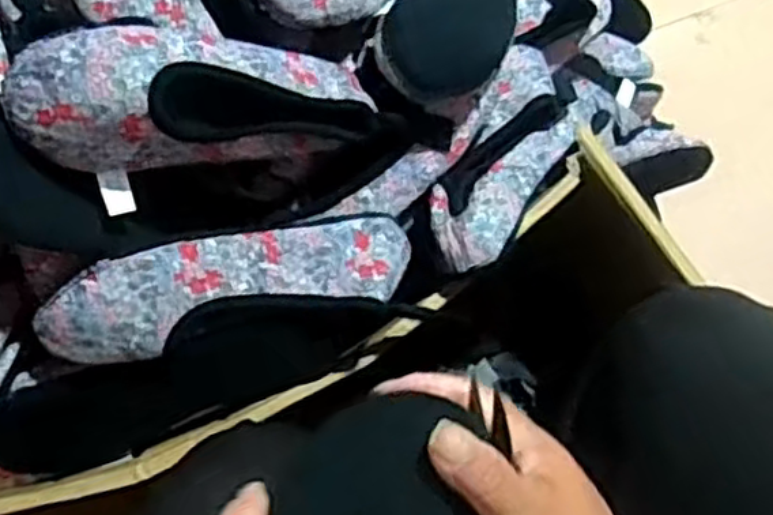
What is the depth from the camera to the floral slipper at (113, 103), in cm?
60.0
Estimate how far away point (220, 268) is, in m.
0.57
